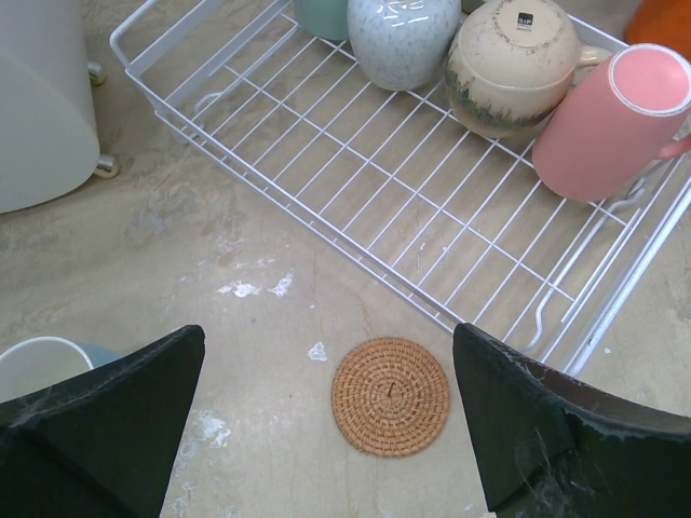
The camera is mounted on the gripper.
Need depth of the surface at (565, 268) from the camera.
I'd say 38.5cm.
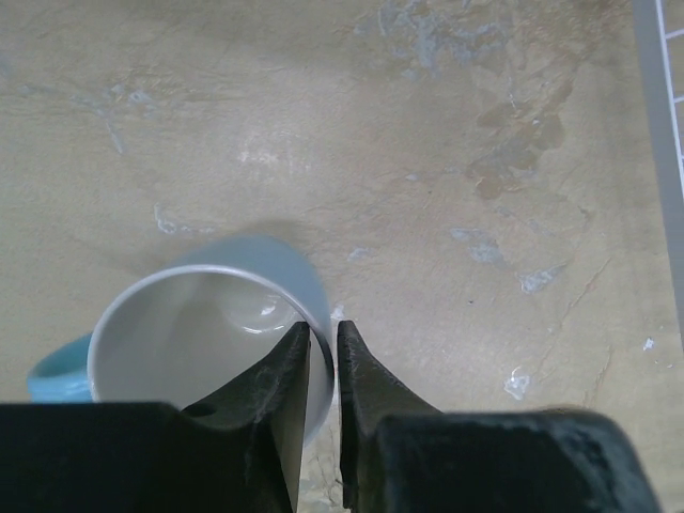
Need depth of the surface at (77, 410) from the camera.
I'd say 3.3cm.
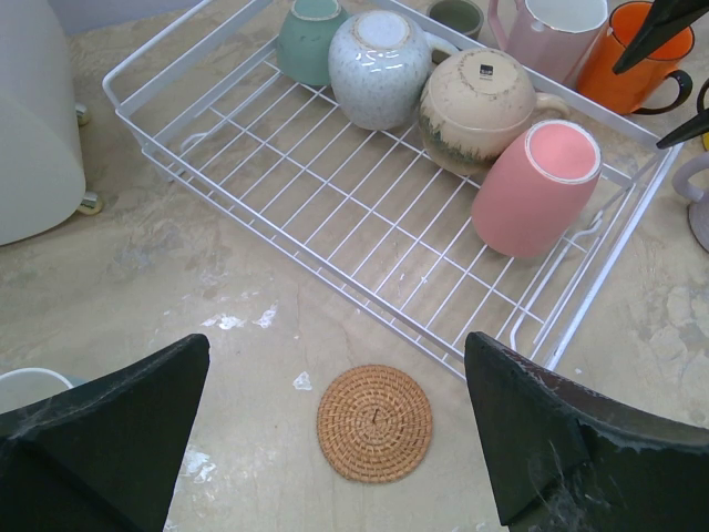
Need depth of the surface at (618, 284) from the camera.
I'd say 43.0cm.
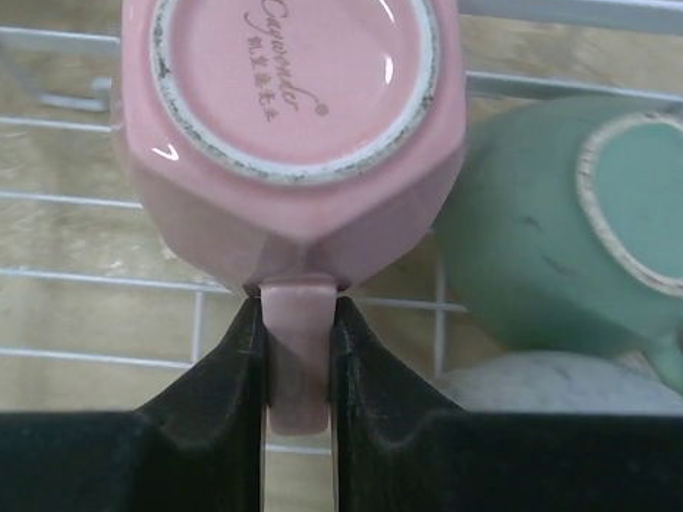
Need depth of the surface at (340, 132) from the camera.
I'd say 9.4cm.
